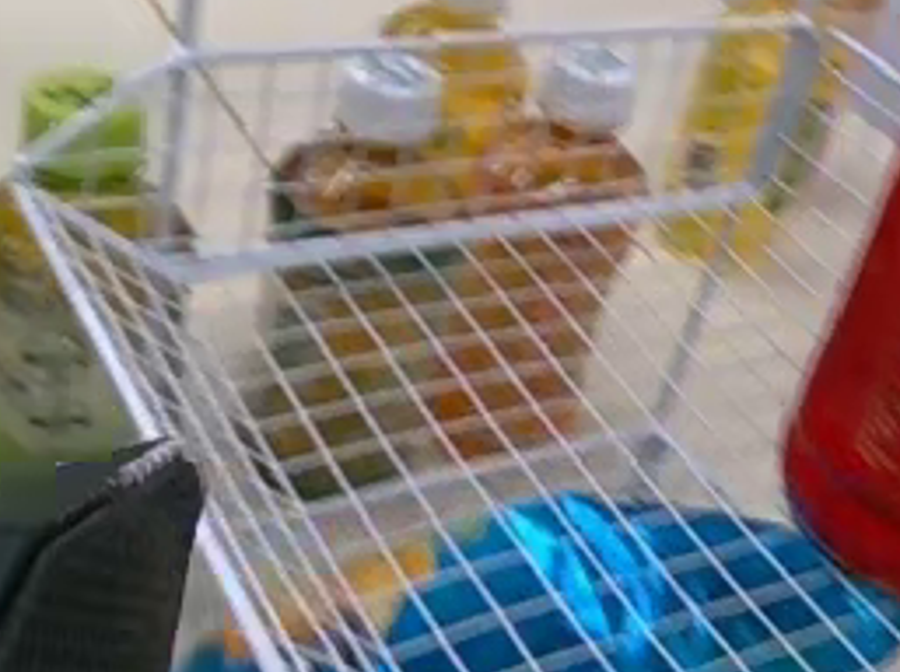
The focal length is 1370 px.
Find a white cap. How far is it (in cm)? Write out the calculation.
Location: (393, 89)
Edge pixels: (337, 98), (439, 98)
Span in the image = 439 - 337 = 102 px
Actual span: about 2.8 cm
Depth = focal length * actual span / span in the image = 1370 * 2.8 / 102 = 37.6 cm
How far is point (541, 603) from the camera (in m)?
0.302
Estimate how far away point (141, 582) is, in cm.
8.9
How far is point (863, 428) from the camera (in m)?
0.256
